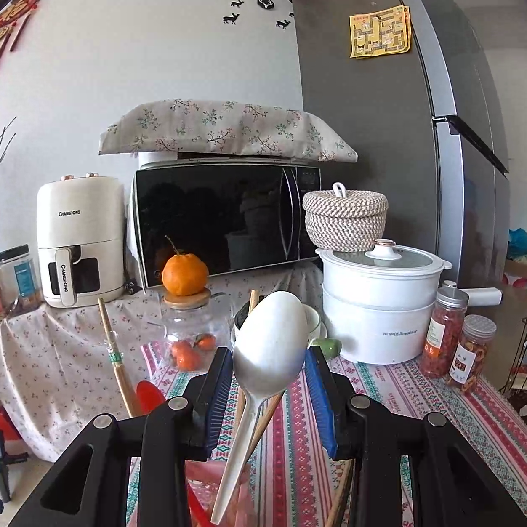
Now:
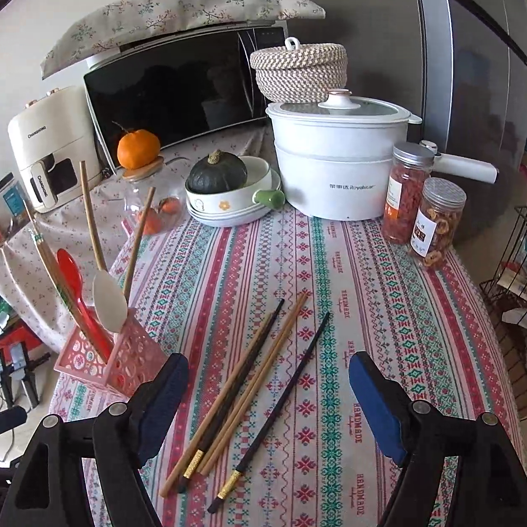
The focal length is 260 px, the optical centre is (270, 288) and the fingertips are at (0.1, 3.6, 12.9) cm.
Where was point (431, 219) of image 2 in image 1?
[470, 350]
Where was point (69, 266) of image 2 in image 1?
[149, 397]
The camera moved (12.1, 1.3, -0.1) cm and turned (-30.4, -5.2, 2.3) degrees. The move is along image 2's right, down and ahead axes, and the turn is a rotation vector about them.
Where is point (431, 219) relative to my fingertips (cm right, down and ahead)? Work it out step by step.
Match in image 1: (470, 350)
Lens distortion: too large to triangulate
Depth ≈ 26.2 cm
Right of the camera ≈ 19.4 cm
Down from the camera ≈ -8.3 cm
From the fingertips = (right, down, depth) - fingertips = (19.4, -8.3, 26.2) - (0.1, 3.6, 12.9) = (19.3, -11.9, 13.3) cm
If I closed now, would that point be between the fingertips? no
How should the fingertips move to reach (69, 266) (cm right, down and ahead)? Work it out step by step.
Match in image 1: (149, 397)
Lens distortion: too large to triangulate
Depth ≈ 18.6 cm
Right of the camera ≈ -18.5 cm
Down from the camera ≈ -2.0 cm
From the fingertips = (right, down, depth) - fingertips = (-18.5, -2.0, 18.6) - (0.1, 3.6, 12.9) = (-18.6, -5.6, 5.7) cm
If I closed now, would that point be between the fingertips? no
